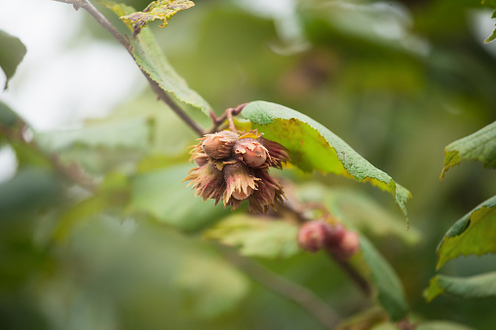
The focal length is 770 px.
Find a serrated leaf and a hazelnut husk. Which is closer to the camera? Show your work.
Serrated leaf: pixel (319, 148), depth ≈ 42.5 cm
Hazelnut husk: pixel (238, 169), depth ≈ 38.5 cm
Depths: 38.5 < 42.5
Closer: hazelnut husk
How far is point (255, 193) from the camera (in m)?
0.394
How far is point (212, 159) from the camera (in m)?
0.394
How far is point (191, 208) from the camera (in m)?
0.552
